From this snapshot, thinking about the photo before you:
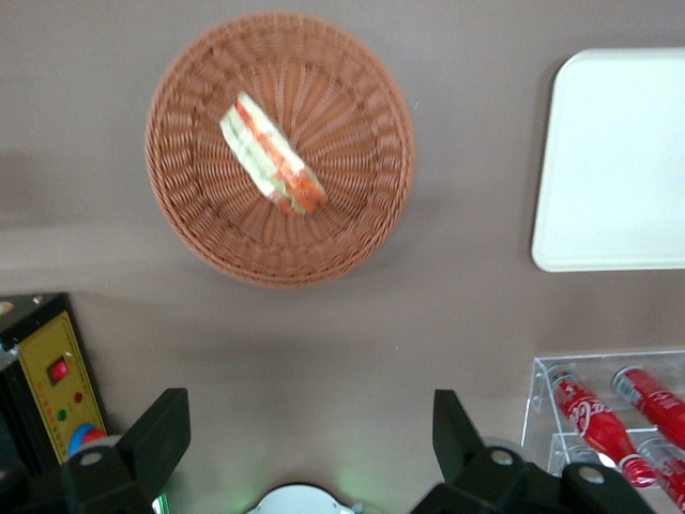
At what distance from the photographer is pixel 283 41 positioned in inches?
17.01

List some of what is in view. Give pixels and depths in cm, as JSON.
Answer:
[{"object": "tray", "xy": [611, 161], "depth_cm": 51.0}, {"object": "sandwich", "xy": [273, 165], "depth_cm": 40.4}, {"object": "basket", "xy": [192, 225], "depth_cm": 48.3}]

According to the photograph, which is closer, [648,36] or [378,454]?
[648,36]

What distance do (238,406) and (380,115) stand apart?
457mm

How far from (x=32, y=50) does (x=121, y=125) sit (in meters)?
0.113

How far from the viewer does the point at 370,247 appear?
1.597ft

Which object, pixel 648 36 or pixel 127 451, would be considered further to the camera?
pixel 648 36

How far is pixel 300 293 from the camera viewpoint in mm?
562

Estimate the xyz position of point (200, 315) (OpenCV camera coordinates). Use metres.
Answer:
(-0.199, 0.072, 0.569)

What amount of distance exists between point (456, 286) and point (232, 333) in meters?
0.316

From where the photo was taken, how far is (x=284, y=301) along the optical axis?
565mm

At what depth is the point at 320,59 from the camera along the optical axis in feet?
1.475

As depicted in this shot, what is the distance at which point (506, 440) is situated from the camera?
653mm

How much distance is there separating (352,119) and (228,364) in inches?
14.84

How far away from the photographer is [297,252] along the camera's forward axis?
0.522 metres

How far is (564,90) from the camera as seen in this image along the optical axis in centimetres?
48.1

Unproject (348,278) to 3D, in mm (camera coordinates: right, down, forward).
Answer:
(4, 22, 556)
